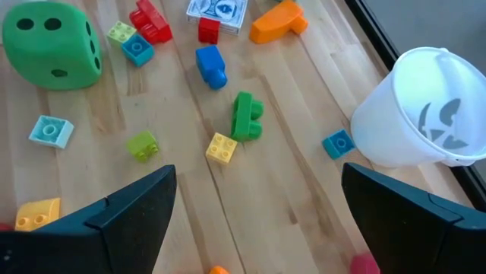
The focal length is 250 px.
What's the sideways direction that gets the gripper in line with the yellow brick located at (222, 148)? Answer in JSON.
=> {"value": "left"}
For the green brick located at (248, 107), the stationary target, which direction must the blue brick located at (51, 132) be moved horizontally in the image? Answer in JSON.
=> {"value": "right"}
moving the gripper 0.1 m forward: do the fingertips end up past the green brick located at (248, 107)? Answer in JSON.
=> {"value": false}
